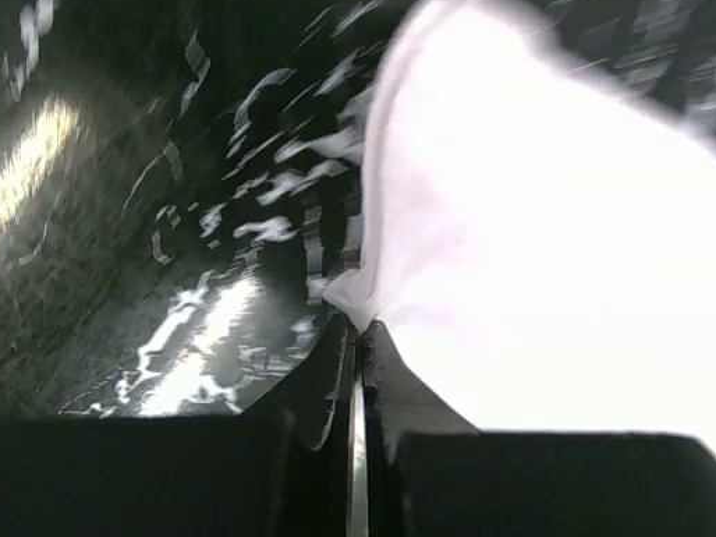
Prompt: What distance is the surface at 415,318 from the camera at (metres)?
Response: 0.255 m

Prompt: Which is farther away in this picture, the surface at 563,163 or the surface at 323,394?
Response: The surface at 563,163

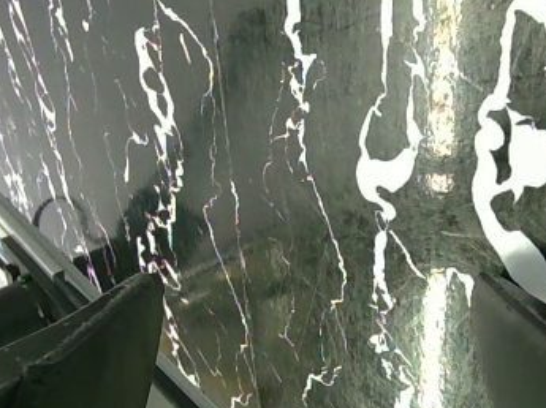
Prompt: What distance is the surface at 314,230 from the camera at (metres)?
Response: 0.204 m

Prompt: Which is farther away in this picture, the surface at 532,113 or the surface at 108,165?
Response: The surface at 108,165

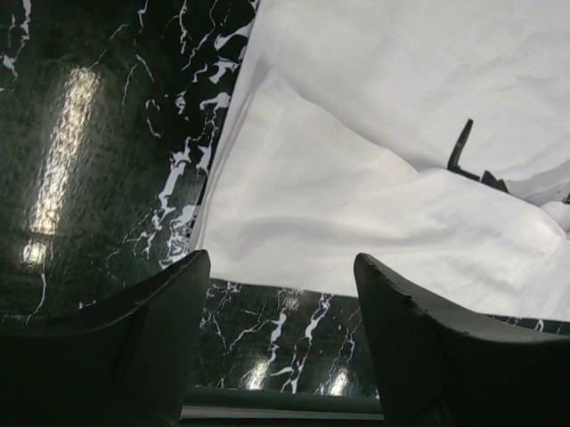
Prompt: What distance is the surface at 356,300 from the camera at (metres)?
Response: 0.327 m

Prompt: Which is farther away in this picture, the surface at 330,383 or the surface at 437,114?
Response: The surface at 330,383

